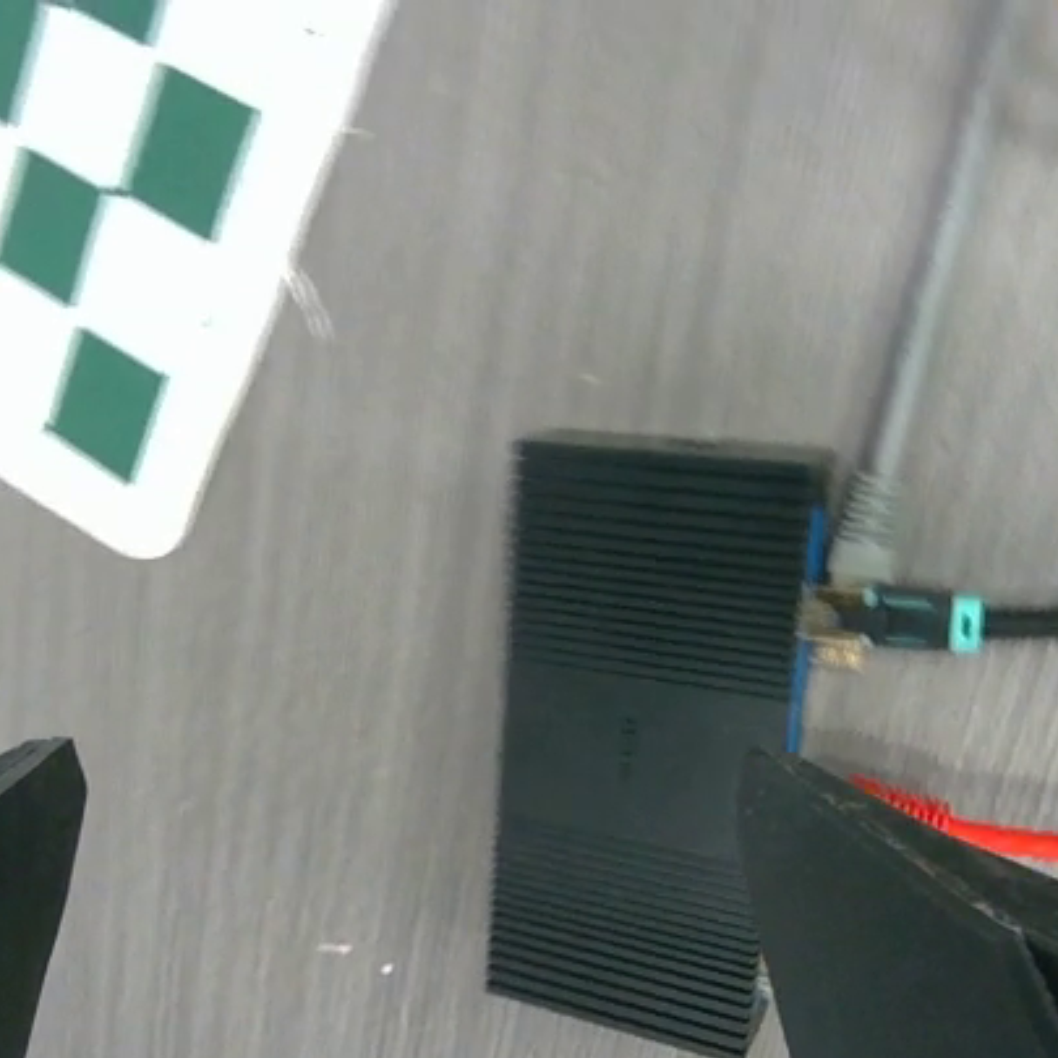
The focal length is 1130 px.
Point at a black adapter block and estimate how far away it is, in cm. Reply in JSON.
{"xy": [667, 529], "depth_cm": 24.0}
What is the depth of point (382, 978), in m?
0.331
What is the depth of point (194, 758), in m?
0.343
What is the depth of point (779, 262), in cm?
24.5
